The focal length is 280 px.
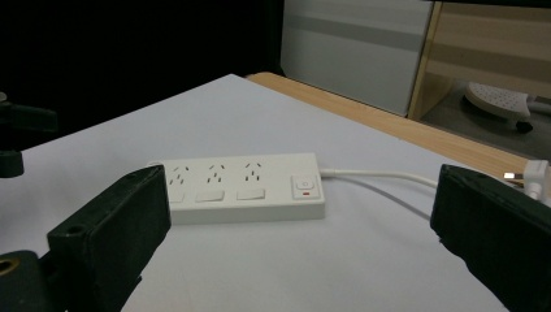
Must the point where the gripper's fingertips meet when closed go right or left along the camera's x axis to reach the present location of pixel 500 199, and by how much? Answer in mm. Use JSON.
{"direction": "right", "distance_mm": 47}

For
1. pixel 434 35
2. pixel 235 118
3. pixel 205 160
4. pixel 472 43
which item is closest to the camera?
pixel 205 160

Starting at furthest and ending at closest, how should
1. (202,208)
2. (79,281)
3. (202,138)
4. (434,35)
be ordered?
(434,35), (202,138), (202,208), (79,281)

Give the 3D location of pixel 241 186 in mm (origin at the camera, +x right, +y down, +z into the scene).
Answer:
(-37, 34, 310)

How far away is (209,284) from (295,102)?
0.35 meters

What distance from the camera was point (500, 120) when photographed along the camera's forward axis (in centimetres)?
152.1

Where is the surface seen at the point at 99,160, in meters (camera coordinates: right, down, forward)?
(-0.256, 0.007, 0.410)

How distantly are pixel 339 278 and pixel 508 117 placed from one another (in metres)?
1.67

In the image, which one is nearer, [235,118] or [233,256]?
[233,256]

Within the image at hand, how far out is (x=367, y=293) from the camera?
23.3cm

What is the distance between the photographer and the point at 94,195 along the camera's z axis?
350 mm

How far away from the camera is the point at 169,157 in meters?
0.40

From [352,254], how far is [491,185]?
0.21m

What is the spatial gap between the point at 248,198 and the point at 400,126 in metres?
0.30

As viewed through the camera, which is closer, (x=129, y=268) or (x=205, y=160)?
(x=129, y=268)

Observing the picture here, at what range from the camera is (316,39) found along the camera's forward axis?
63.54 inches

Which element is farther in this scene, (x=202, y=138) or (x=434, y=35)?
(x=434, y=35)

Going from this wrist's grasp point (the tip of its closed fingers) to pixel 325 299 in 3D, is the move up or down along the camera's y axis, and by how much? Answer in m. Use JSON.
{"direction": "down", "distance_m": 0.111}

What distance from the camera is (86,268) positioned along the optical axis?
0.191 feet

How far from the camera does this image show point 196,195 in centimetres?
30.3

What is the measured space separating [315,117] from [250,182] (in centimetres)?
20.2

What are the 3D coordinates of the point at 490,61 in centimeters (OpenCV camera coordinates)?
(87.9, -38.3, 114.3)

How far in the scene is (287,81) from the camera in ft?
2.12

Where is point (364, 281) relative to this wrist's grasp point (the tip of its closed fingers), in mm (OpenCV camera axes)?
(68, 101, 129)

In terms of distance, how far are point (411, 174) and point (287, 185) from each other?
0.470ft

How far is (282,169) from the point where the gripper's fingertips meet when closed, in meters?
0.22

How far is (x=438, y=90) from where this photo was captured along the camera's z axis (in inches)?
63.04
